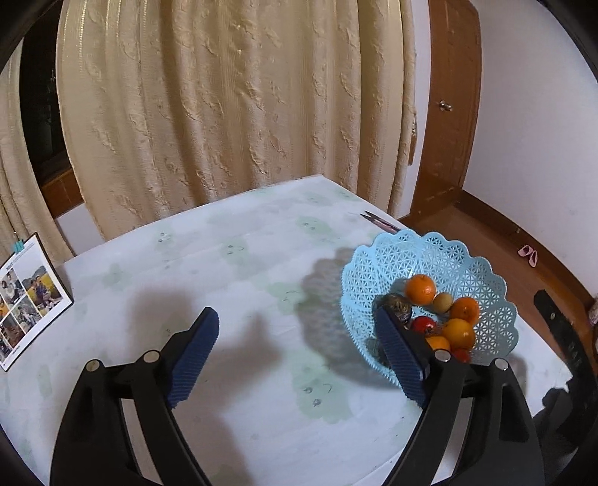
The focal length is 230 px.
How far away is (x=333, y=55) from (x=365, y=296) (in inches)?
28.86

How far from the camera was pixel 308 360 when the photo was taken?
21.0cm

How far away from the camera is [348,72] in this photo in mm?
581

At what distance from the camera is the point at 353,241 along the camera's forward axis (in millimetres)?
352

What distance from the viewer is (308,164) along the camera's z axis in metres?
0.77

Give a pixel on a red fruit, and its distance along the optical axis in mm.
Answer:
(423,323), 200 mm

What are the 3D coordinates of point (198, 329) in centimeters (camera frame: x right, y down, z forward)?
(-4.2, 3.6, 8.7)

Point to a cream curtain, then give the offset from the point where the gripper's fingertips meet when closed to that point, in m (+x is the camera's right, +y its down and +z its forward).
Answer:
[224,105], offset (-0.201, -0.431, 0.404)

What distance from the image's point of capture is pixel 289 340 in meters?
0.23

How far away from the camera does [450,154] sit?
143.0cm

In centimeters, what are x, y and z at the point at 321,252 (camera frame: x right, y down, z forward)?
(3.6, 0.9, 33.4)

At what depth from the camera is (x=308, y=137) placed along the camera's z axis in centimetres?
70.5

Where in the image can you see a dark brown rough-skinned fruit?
[397,307]

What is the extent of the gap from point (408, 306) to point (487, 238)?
2111 mm

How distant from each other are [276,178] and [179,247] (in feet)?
1.69

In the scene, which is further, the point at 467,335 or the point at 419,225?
the point at 419,225

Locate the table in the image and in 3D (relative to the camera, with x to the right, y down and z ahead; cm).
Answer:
(243, 269), at (-7.4, 3.2, 31.2)

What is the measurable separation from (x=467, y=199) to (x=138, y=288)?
104.10 inches

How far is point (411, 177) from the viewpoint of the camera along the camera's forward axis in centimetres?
128.3

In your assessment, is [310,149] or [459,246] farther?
[310,149]

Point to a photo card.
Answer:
(28, 295)

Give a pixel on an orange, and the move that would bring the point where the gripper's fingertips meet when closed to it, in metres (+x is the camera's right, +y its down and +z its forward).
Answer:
(421, 289), offset (0.142, 0.014, 0.101)

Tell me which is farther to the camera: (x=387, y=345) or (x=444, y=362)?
(x=387, y=345)
